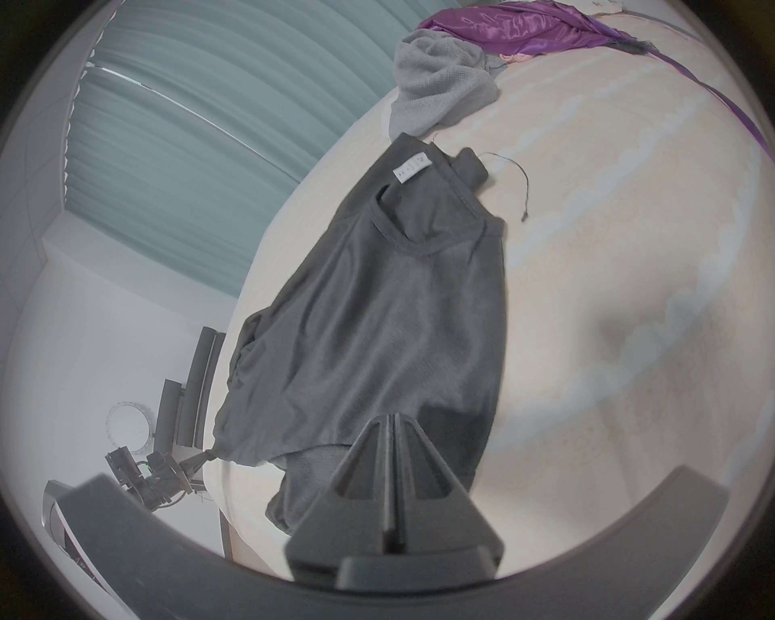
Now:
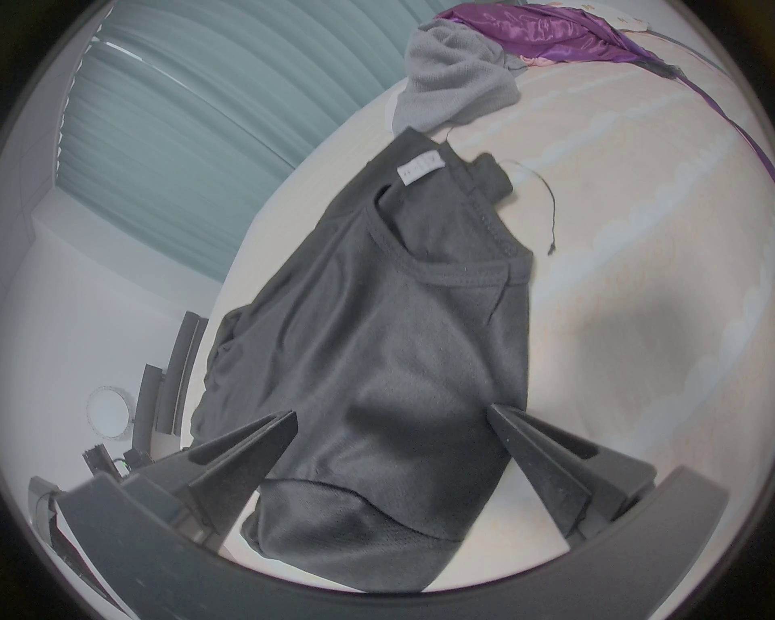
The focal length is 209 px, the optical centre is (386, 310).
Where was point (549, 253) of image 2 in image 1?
[522, 220]
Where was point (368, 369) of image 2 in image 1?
[379, 334]
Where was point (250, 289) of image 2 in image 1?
[269, 293]
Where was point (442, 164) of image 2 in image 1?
[429, 162]
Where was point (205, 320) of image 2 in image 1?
[222, 334]
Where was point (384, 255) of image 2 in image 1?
[387, 242]
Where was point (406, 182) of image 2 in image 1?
[401, 180]
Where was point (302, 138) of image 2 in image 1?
[304, 151]
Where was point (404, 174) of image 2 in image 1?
[399, 174]
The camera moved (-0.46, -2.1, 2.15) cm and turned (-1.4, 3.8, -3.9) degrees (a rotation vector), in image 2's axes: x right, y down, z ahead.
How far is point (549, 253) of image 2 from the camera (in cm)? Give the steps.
In image 1: (522, 220)
Lens distortion: too large to triangulate
Depth ≈ 8.6 cm
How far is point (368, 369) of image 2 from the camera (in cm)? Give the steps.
In image 1: (379, 334)
Lens distortion: small
Without the rotation = (379, 334) rotated by (1.4, -3.8, 3.9) degrees = (364, 328)
Parallax in y = 328 − 369 = -41 px
Pixels from centre = 328 − 310 = 18 px
Depth = (focal length × move down − pixels from centre × move ahead) ÷ parallax = (209 × (-2.1) − 18 × 2.15) ÷ (-41) = (-438.9 − 38.7) ÷ (-41) = -477.6 ÷ (-41) = 11.6 cm
